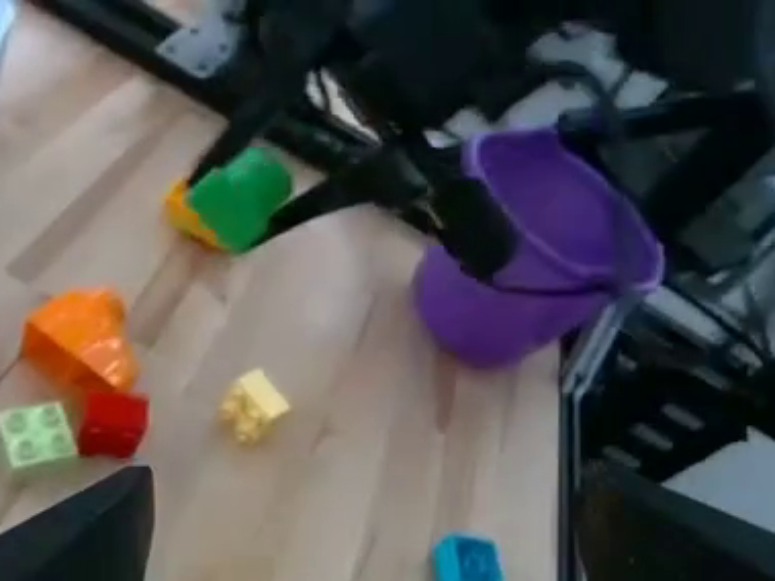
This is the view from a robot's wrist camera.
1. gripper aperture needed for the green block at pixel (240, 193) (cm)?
2.8 centimetres
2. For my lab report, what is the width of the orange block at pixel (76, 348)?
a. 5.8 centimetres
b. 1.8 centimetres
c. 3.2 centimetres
a. 5.8 centimetres
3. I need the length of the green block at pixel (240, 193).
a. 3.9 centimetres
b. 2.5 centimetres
a. 3.9 centimetres
